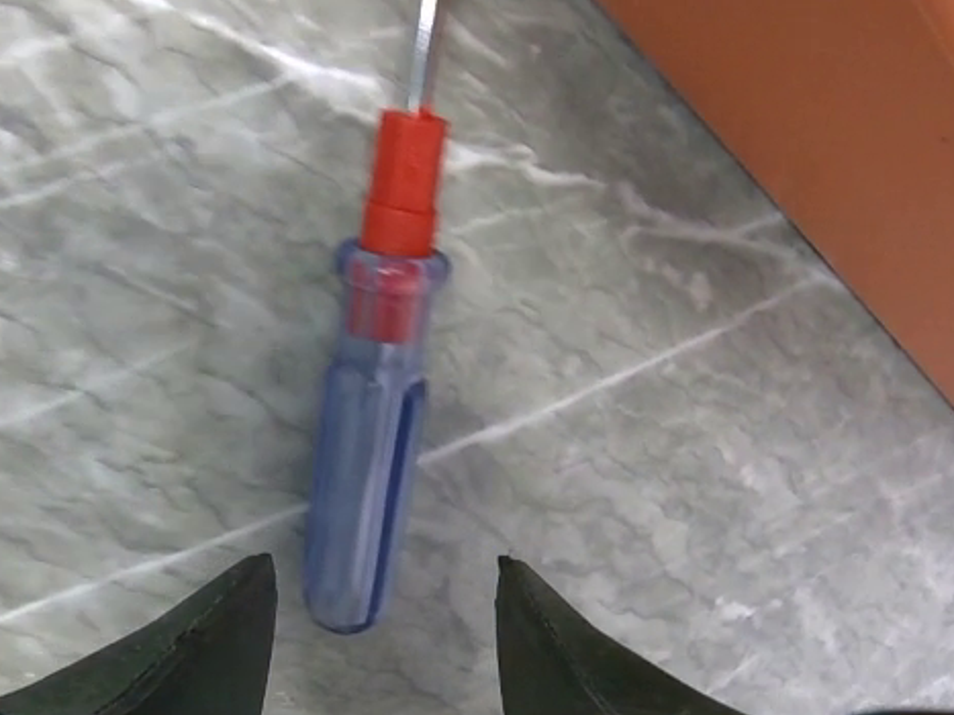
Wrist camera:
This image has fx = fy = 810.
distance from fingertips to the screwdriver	0.05 m
